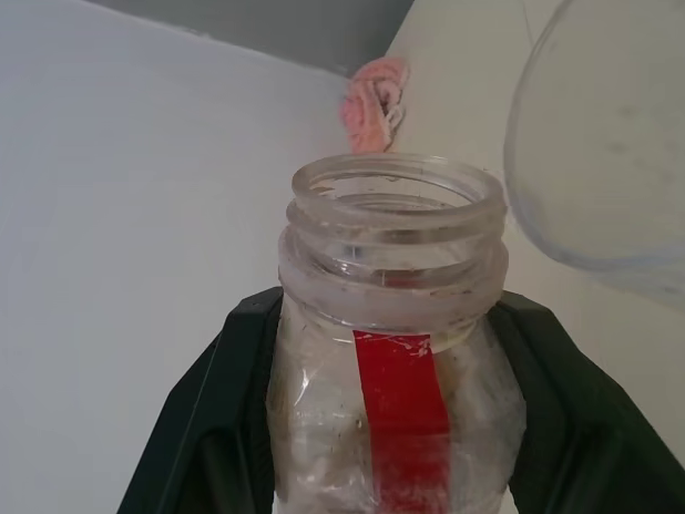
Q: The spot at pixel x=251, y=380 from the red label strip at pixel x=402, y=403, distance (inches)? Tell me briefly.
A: Approximately 0.9 in.
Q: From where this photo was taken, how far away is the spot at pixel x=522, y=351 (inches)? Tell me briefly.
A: Depth: 2.7 in.
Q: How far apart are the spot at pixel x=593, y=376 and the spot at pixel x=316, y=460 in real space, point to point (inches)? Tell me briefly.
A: It's about 1.7 in.
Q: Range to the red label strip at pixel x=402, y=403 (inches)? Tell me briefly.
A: Estimated at 2.4 in.
